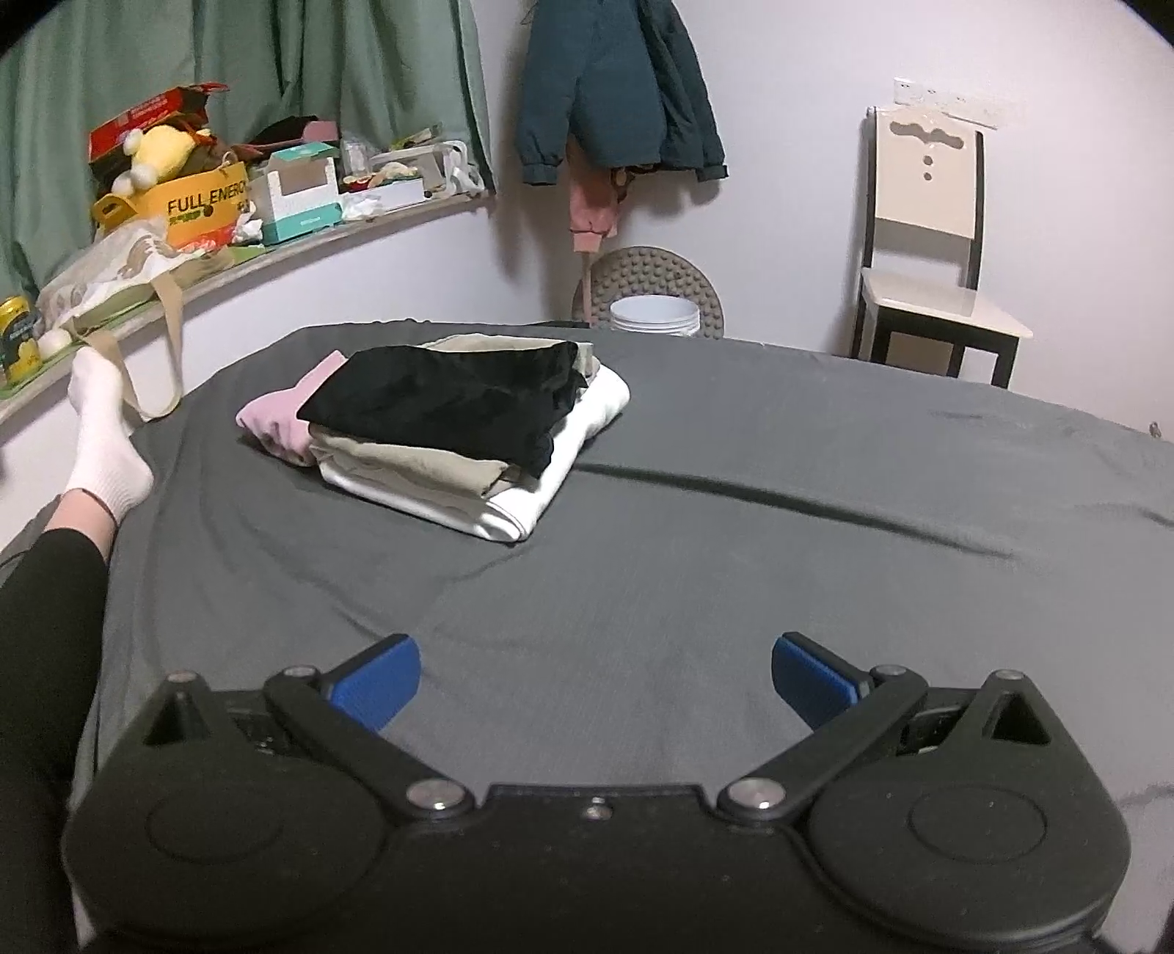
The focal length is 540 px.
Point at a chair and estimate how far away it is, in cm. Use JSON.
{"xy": [935, 297], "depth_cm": 108.9}
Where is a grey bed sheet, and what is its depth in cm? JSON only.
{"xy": [734, 514], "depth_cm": 35.5}
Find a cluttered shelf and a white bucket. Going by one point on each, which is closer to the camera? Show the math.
Cluttered shelf: pixel (243, 221), depth ≈ 75.3 cm
White bucket: pixel (654, 316), depth ≈ 134.2 cm
Depths: 75.3 < 134.2
Closer: cluttered shelf
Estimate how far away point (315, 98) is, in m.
1.03
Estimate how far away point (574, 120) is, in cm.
102.4
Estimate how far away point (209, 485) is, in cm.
42.3
